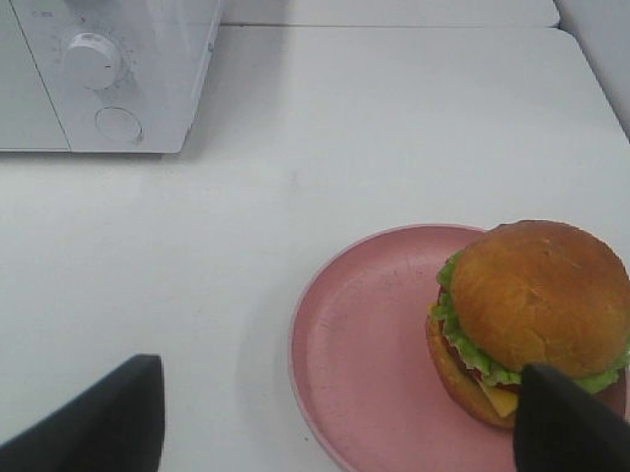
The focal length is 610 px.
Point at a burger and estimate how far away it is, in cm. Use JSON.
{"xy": [538, 292], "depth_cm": 29.2}
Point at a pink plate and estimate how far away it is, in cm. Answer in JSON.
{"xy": [376, 405], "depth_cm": 36.7}
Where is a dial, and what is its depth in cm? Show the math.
Pixel: (93, 56)
Opposite edges: (93, 33), (93, 88)
Apparent size = 88 - 33 = 55 px
Real size: about 3.8 cm
Depth = focal length * real size / apparent size = 610 * 3.8 / 55 = 42.1 cm
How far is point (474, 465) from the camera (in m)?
0.34
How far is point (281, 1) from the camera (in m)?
0.72
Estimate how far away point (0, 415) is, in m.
0.38
